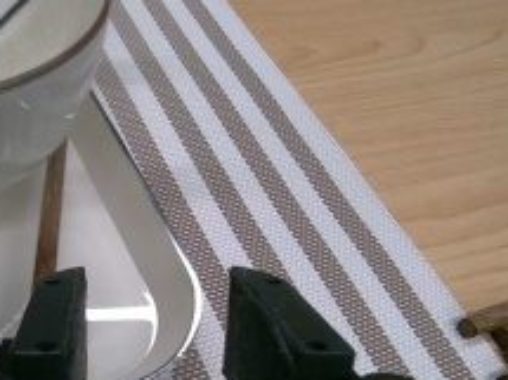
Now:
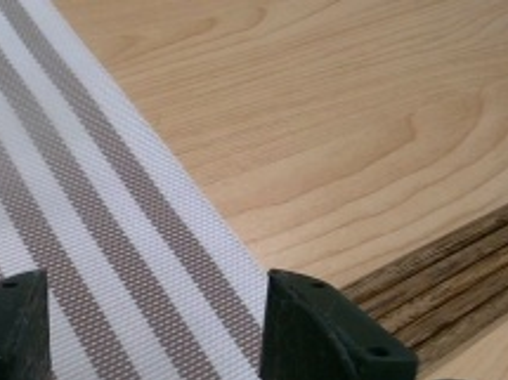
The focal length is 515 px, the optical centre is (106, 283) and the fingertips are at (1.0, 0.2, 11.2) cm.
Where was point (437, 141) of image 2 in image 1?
out of view
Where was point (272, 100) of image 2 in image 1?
[436, 123]
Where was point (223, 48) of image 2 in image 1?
[388, 70]
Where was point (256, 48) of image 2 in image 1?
[418, 74]
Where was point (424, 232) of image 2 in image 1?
out of view
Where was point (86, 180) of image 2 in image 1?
[274, 169]
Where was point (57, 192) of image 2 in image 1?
[250, 176]
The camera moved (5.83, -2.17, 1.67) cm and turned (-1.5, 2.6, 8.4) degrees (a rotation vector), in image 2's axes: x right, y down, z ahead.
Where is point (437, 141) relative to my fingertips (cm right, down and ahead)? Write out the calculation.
Match in image 1: out of view, so can't triangulate
Depth by eye ≈ 23.2 cm
Right of the camera ≈ 15.1 cm
Down from the camera ≈ -6.5 cm
From the fingertips = (right, down, depth) - fingertips = (15.1, -6.5, 23.2) - (1.0, 0.2, 11.2) = (14.1, -6.7, 12.0) cm
Between the fingers? no
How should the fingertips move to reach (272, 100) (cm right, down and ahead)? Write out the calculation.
Match in image 1: (436, 123)
Lens distortion: small
With the camera's turn undone = (436, 123) rotated by (1.5, -2.6, -8.4) degrees = (380, 68)
Disparity in x = 380 - 272 = 108 px
Pixels from centre = 380 - 106 = 274 px
Depth = (focal length · move right - pixels from centre · move ahead) / disparity = (515 · 5.83 - 274 · 1.67) / 108 = (3002.45 - 457.58) / 108 = 2544.87 / 108 = 23.6 cm
Right of the camera = (x - centre x) · depth / focal length = (272 - 106) · 23.6 / 515 = 7.6 cm
Down from the camera = (y - centre y) · depth / focal length = (100 - 283) · 23.6 / 515 = -8.4 cm
From the fingertips = (right, down, depth) - fingertips = (7.6, -8.4, 23.6) - (1.0, 0.2, 11.2) = (6.6, -8.6, 12.4) cm
Between the fingers? no
